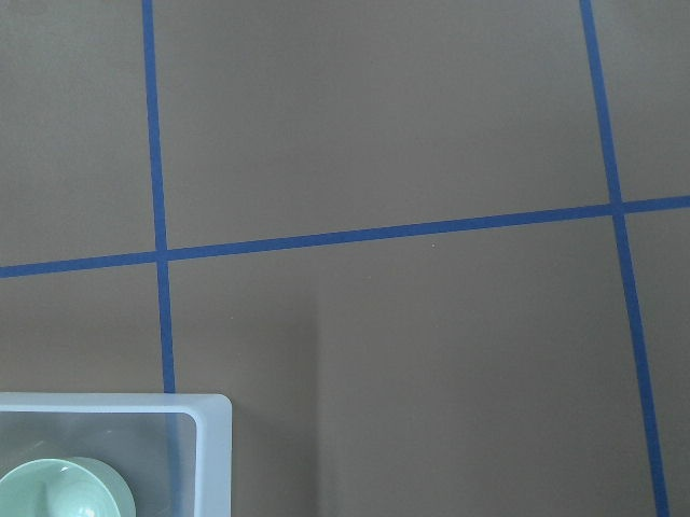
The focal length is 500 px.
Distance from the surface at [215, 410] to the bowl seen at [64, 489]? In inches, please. Looks like 5.9 inches.
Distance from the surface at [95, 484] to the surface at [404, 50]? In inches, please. Looks like 18.4 inches.
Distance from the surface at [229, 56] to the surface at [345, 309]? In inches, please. Looks like 10.0 inches.
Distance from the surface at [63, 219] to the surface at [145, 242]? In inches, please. Looks like 3.2 inches.
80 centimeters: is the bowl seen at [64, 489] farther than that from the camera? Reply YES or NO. NO
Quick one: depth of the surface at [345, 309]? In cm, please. The surface at [345, 309] sits about 43.3 centimeters away.
